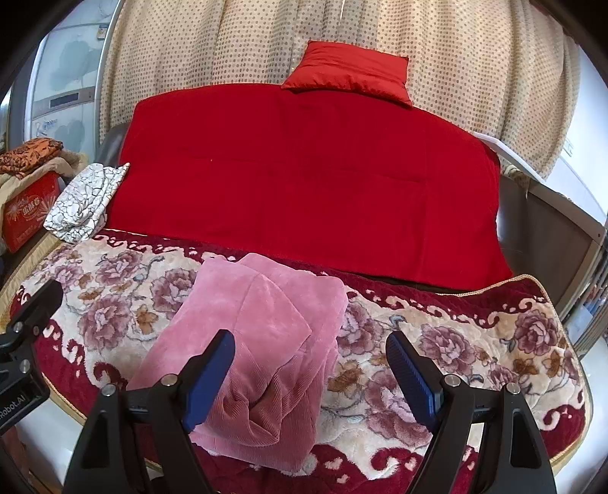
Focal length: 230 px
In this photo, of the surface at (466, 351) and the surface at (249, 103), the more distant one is the surface at (249, 103).
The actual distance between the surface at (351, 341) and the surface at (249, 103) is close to 70.3 cm.
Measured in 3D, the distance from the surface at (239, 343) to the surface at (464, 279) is 60.3 cm.
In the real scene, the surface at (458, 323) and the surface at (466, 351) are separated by 8.9 cm, point to point.
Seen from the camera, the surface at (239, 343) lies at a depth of 23.2 cm.
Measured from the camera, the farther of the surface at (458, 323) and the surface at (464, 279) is the surface at (464, 279).
